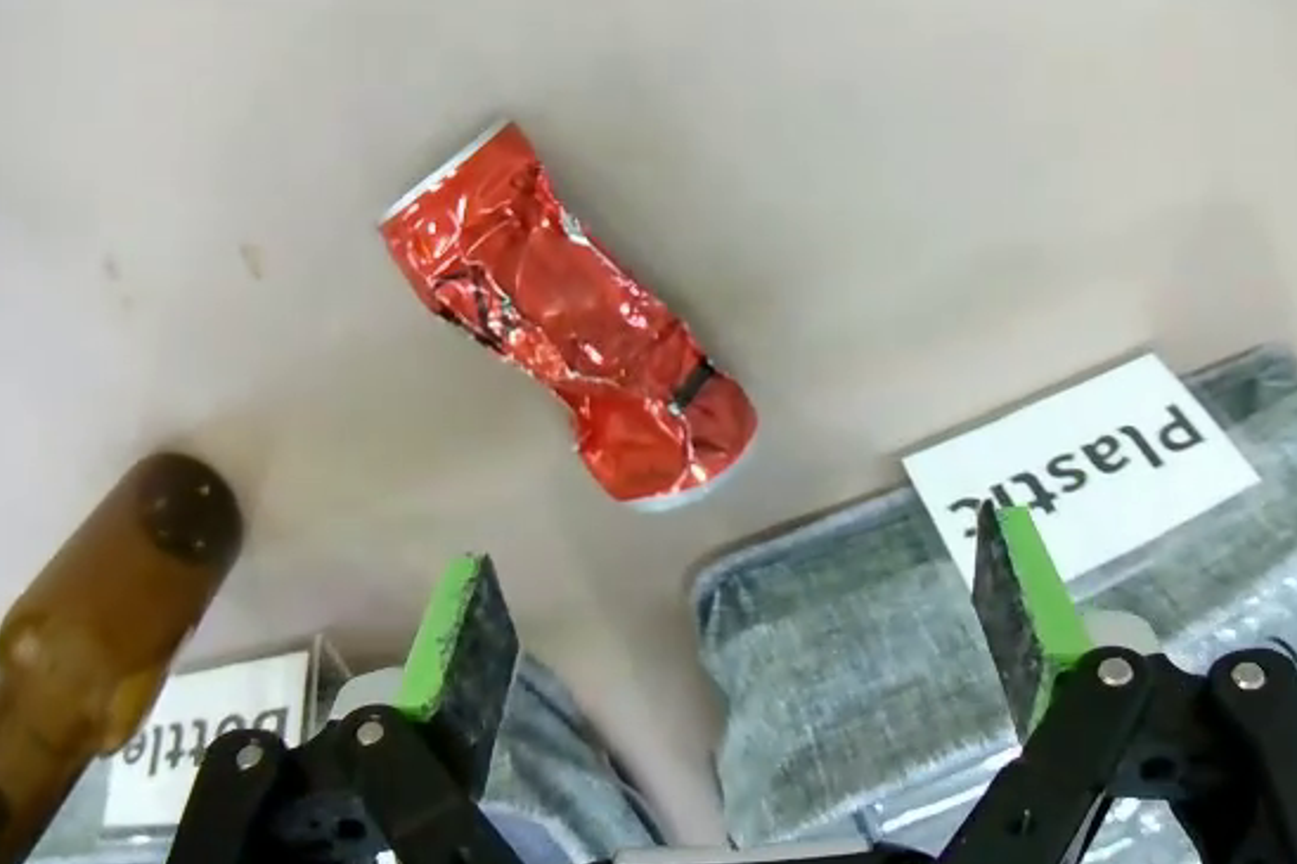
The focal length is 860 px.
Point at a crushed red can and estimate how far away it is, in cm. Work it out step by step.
Location: (481, 235)
Opposite edges: (435, 172), (704, 488)
Size in the image = √((704 − 435)² + (488 − 172)²) = 415 px
Physical size ≈ 11.6 cm
Distance = focal length × physical size / size in the image = 860 × 11.6 / 415 = 24.0 cm
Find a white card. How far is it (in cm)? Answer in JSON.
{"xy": [1118, 455], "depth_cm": 27.5}
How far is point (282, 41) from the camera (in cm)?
23.8
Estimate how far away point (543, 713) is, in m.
0.304
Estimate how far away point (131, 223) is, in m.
0.247
